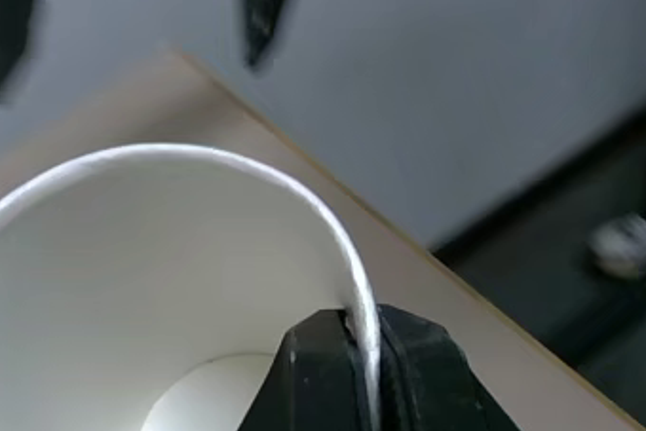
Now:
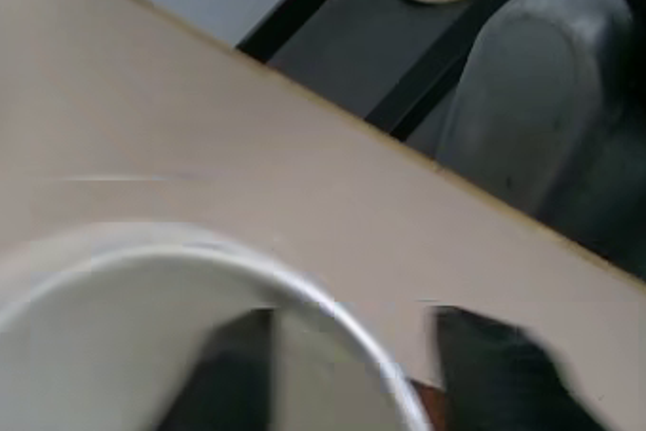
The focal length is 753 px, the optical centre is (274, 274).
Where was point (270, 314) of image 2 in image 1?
on the gripper
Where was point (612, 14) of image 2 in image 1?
out of view
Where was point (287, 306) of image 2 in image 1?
on the gripper
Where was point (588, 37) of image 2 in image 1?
out of view
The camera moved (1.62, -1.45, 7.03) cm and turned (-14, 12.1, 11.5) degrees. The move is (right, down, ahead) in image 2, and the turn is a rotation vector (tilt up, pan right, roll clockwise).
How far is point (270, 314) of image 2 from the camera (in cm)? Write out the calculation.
Same point in image 1: it moves with the camera, so can't triangulate
Depth ≈ 9.1 cm
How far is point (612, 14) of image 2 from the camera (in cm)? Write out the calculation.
Same point in image 1: out of view, so can't triangulate
Depth ≈ 40.6 cm
